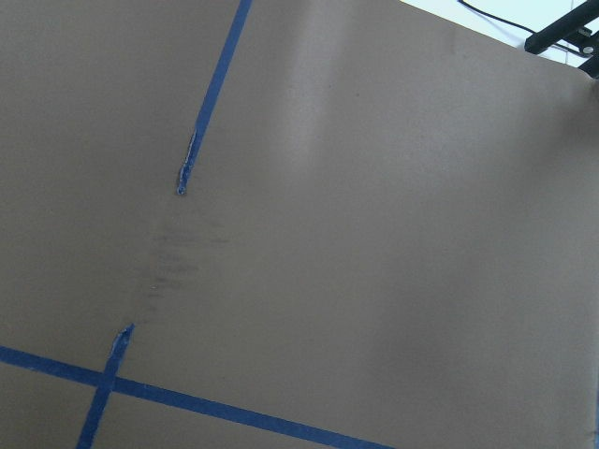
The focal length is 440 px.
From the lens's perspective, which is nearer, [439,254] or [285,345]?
[285,345]

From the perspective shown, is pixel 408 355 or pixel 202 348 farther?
pixel 408 355

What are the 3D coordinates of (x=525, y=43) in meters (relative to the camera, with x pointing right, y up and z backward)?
(0.295, 0.241, -0.568)

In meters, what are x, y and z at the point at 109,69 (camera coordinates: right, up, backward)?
(-0.155, 0.128, -0.354)

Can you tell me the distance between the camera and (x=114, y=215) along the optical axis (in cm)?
33.0

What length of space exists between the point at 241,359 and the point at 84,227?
0.15 meters

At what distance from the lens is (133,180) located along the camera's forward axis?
0.34m

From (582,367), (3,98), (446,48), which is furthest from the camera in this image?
(446,48)

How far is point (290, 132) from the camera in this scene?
374 millimetres

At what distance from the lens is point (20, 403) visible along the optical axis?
29.1cm

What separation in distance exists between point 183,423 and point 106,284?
11.4cm

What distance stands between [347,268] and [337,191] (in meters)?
0.07

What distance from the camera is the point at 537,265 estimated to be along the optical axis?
39.4cm

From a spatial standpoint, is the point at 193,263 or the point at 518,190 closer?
the point at 193,263

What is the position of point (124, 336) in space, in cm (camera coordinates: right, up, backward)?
(-12.6, -7.9, -31.3)

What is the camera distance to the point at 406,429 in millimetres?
337

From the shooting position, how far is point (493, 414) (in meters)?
0.35

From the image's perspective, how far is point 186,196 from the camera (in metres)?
0.34

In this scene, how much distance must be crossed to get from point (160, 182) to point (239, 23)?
0.535 feet

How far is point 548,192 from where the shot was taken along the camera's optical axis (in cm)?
41.5

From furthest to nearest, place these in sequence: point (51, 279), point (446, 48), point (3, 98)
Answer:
point (446, 48) > point (3, 98) > point (51, 279)

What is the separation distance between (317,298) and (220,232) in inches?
3.68

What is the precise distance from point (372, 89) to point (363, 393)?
264mm
